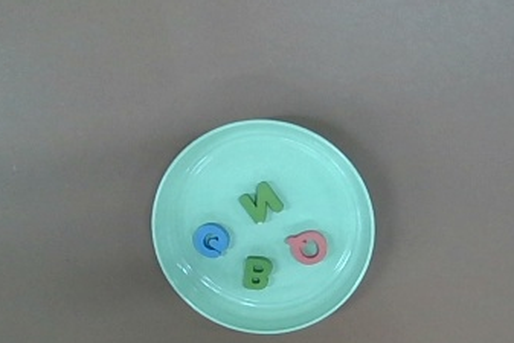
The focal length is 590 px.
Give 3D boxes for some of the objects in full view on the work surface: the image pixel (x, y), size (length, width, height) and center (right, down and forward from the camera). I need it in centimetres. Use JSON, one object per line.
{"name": "mint green plate", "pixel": [224, 211], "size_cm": [19.4, 19.2, 2.0], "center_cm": [0.8, 5.3, 54.2]}

